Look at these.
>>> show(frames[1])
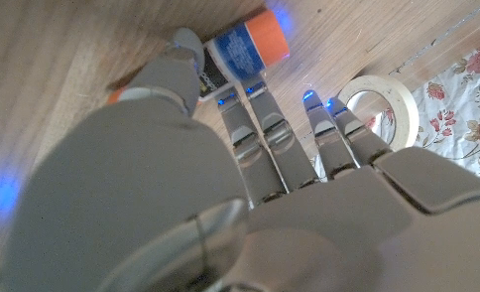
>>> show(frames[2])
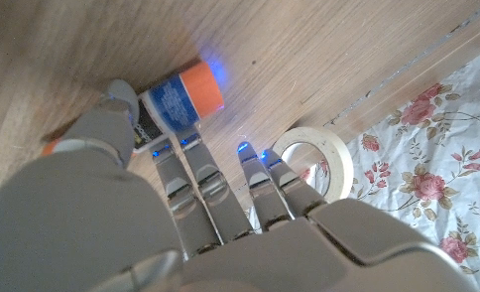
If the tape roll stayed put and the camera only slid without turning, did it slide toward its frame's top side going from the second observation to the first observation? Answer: no
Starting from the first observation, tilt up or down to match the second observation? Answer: up
